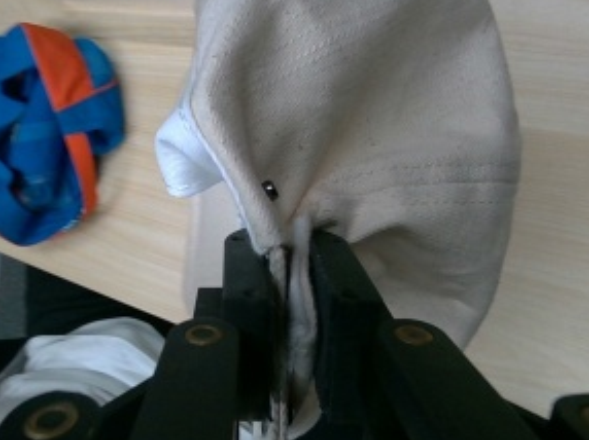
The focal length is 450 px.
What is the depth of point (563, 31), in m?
0.23
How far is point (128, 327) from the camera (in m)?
0.46
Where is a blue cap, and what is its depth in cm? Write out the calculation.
Position in the image: (27, 130)
Edges: (37, 25), (37, 243)
Size in pixels = 243 − 25 = 218 px
Physical size ≈ 18.5 cm
Distance = focal length × physical size / size in pixels = 450 × 18.5 / 218 = 38.2 cm
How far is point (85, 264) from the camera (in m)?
0.41
